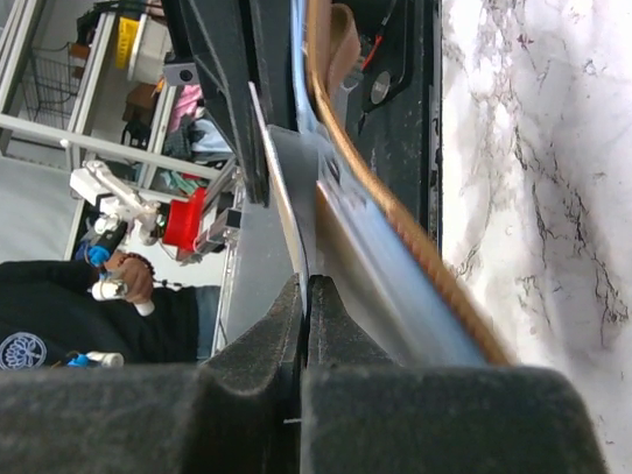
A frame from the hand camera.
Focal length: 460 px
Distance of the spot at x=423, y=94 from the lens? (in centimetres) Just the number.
36.7
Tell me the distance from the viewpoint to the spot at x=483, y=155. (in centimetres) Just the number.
28.3
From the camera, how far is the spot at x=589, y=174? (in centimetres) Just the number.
21.1
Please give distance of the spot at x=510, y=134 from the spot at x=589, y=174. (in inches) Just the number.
2.5
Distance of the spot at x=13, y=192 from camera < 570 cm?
yes
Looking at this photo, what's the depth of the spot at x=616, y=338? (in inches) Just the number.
7.3
